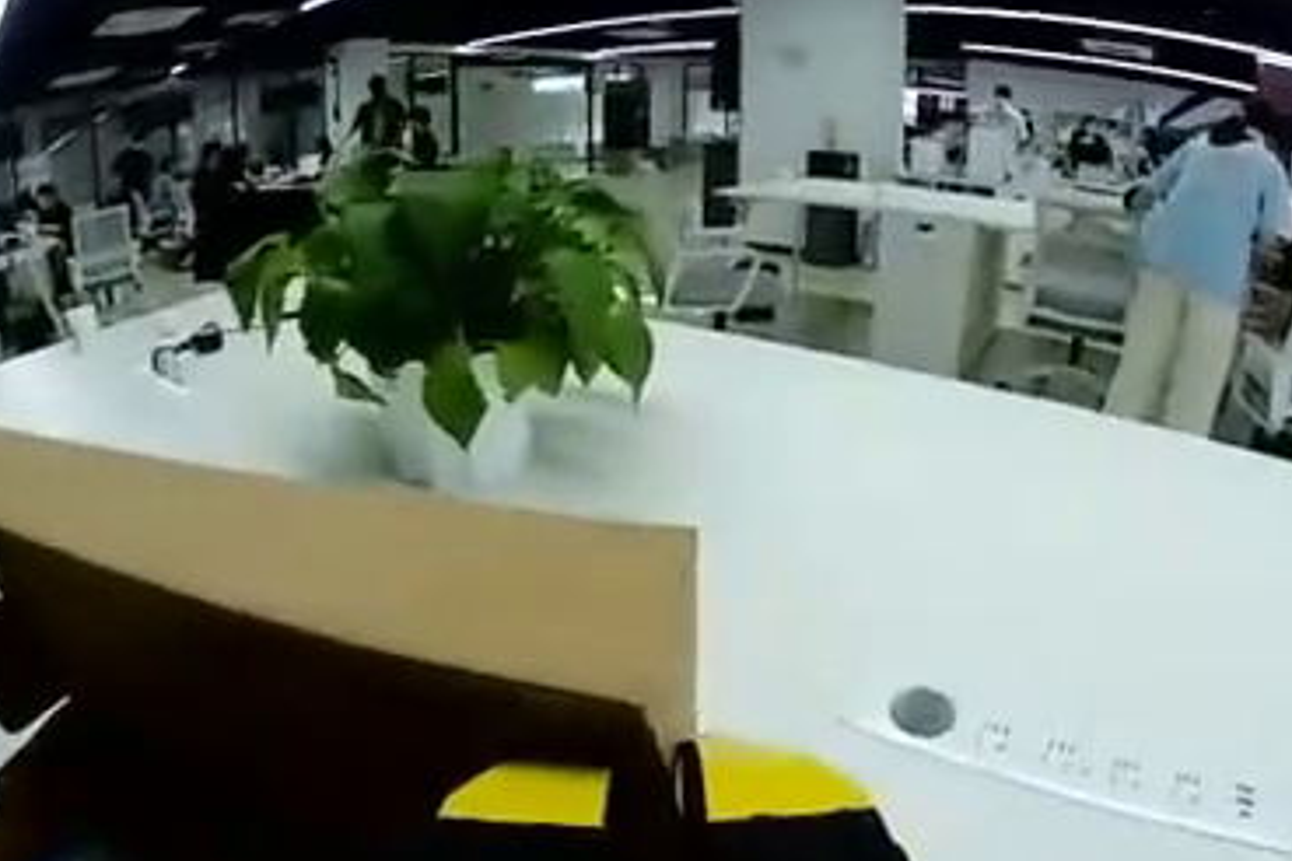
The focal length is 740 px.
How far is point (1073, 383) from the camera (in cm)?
258.8
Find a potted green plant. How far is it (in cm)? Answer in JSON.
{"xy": [449, 292], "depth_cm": 51.8}
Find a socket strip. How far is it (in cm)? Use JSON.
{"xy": [1213, 799], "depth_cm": 27.7}
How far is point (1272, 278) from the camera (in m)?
1.68
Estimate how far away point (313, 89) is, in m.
5.18
